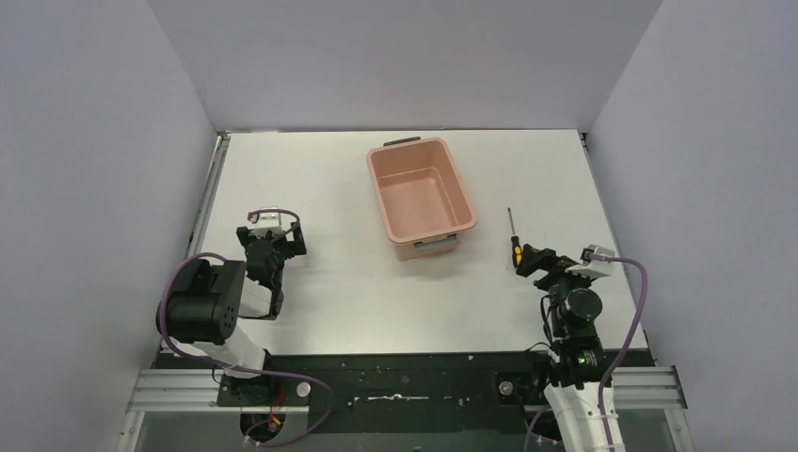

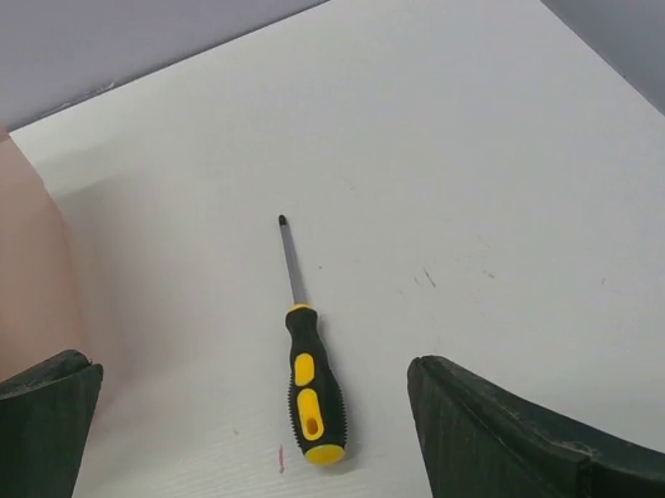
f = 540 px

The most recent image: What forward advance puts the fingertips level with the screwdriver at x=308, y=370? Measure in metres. approximately 0.082m
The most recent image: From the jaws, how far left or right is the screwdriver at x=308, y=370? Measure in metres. 0.029m to the right
